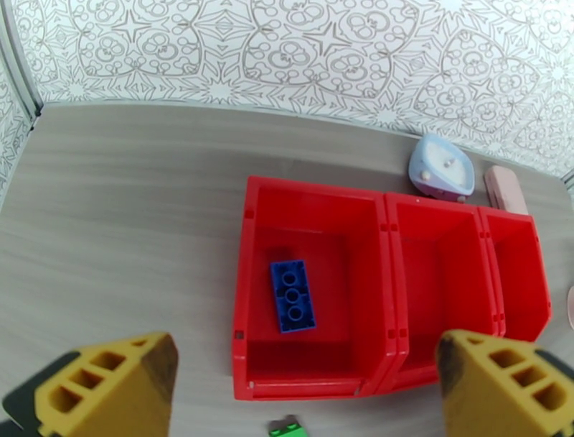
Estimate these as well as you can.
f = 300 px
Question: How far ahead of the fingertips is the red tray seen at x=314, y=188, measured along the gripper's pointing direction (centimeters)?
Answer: Looks like 17.0 centimeters.

